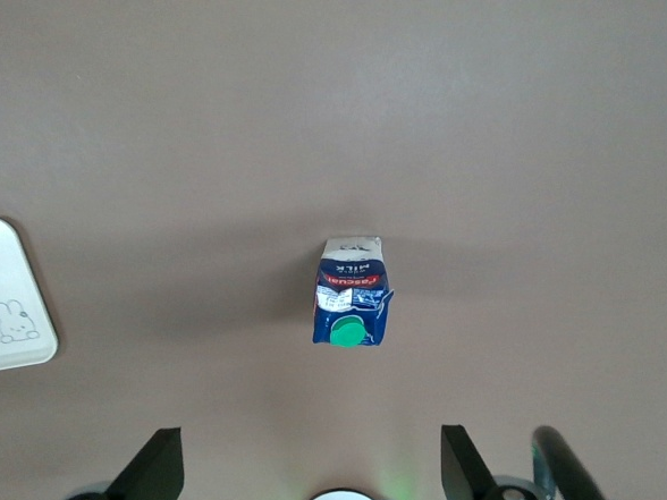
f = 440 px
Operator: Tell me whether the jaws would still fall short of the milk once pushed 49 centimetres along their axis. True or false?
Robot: false
